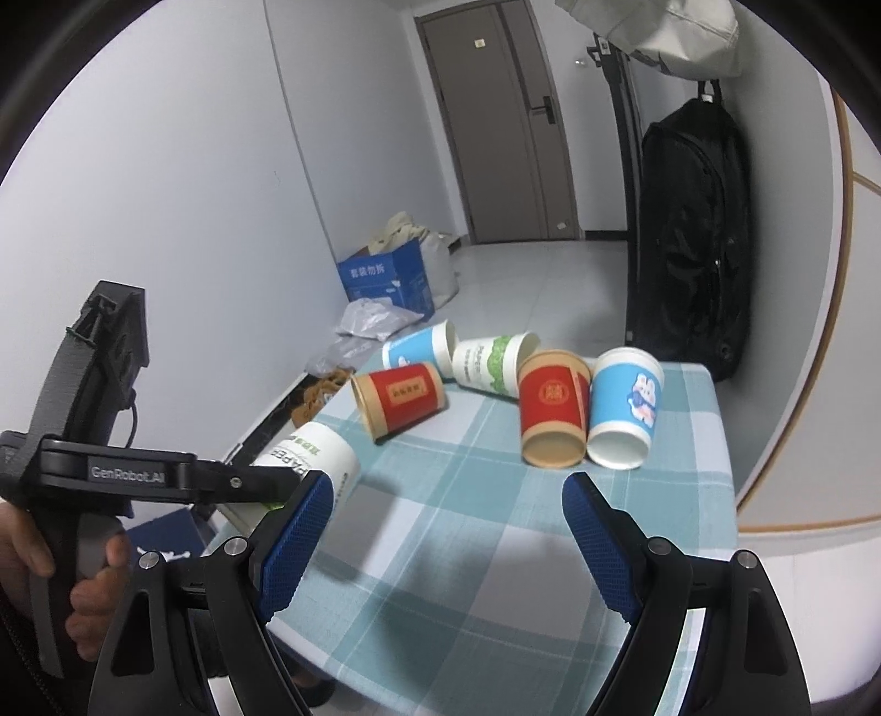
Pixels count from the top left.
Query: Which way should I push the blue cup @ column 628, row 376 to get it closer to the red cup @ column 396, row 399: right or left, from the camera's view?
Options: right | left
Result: left
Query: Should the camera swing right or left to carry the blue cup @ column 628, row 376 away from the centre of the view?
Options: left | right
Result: left
